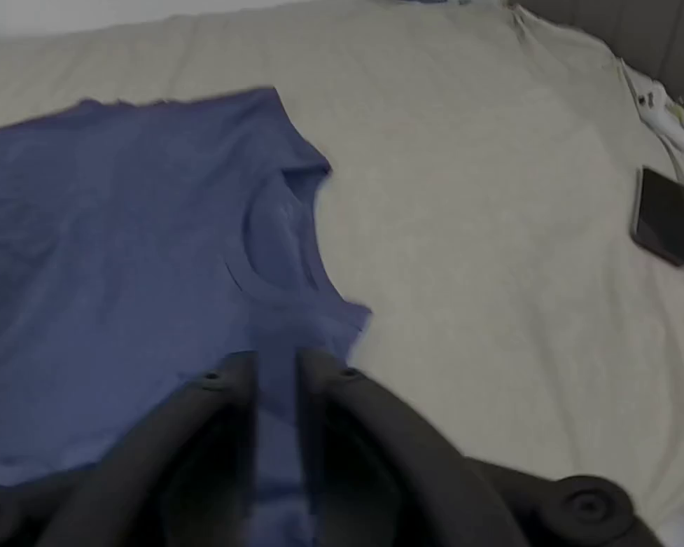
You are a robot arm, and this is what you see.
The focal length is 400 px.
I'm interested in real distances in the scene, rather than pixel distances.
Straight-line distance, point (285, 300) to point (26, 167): 34.1 cm.
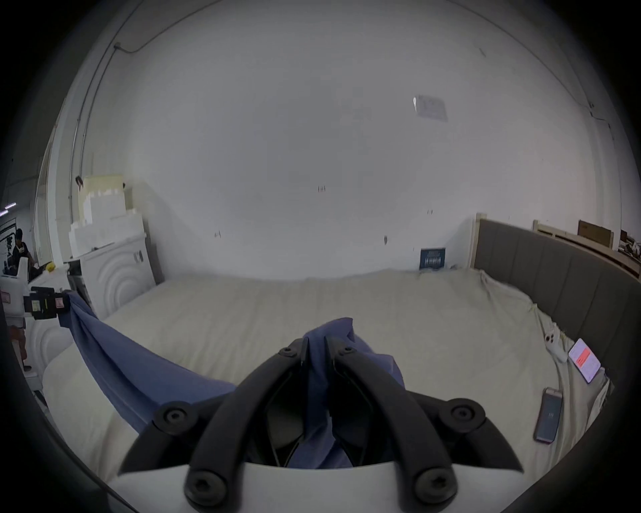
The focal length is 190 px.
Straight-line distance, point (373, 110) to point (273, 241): 92.4 cm.
